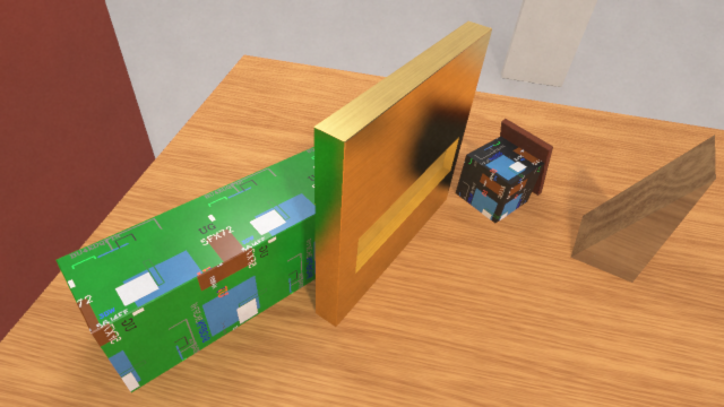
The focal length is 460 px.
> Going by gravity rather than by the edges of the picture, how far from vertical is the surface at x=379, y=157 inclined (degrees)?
Around 0°
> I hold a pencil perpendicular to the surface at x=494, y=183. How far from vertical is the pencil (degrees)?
Around 89°
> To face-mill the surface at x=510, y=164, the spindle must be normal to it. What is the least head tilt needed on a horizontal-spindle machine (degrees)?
Around 90°
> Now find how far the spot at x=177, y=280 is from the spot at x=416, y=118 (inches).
Around 8 inches
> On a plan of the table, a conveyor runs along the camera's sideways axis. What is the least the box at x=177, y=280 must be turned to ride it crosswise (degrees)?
Around 46°
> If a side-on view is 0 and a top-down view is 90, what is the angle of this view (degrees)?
Around 44°
